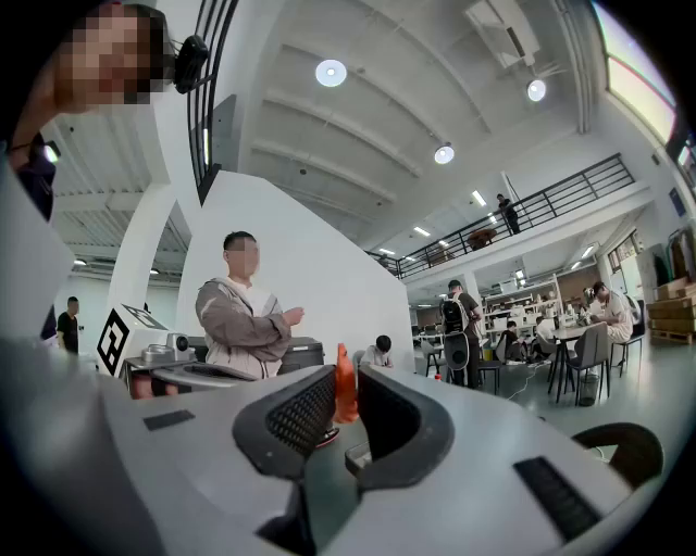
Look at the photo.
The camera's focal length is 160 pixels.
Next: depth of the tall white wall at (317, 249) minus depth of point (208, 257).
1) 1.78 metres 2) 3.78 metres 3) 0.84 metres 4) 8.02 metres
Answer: 3)
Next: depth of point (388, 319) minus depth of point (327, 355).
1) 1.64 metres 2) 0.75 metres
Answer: 2)
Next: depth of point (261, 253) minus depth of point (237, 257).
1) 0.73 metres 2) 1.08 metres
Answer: 2)
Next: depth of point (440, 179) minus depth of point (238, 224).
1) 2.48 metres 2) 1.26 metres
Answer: 1)
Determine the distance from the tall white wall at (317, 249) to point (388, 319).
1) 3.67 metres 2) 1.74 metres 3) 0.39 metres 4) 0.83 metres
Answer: 2)
